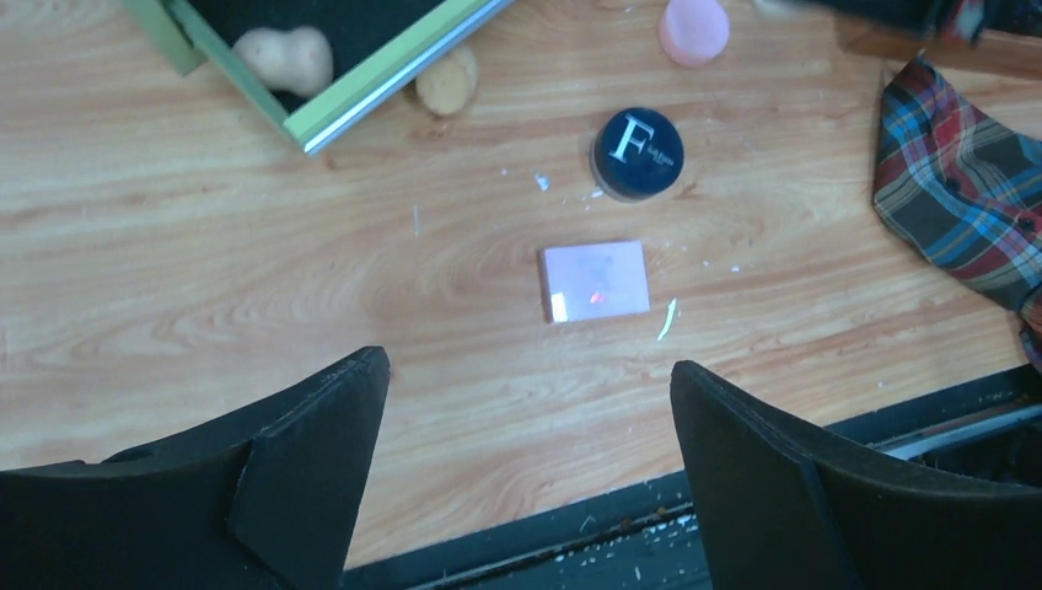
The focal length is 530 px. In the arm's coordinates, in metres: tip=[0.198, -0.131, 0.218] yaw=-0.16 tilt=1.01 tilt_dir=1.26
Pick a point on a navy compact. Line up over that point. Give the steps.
Navy compact: pixel (637, 153)
Where the gripper would land: (453, 362)
Error right in the image ≈ 0.119 m
Error up in the image ≈ 0.148 m
Image right, in the arm's axes = (cos(yaw), sin(yaw)) = (cos(-0.16), sin(-0.16)) = (0.987, -0.159)
Image up, in the arm's axes = (-sin(yaw), cos(yaw)) = (0.159, 0.987)
Move = error right * image right + error up * image up = 0.119 * (0.987, -0.159) + 0.148 * (0.159, 0.987) = (0.141, 0.127) m
Goal = tip + move = (0.198, -0.131) + (0.141, 0.127) = (0.339, -0.004) m
Length of the move = sqrt(0.141^2 + 0.127^2) = 0.190 m
Already lined up (within 0.02 m)? 0.190 >= 0.02, so no
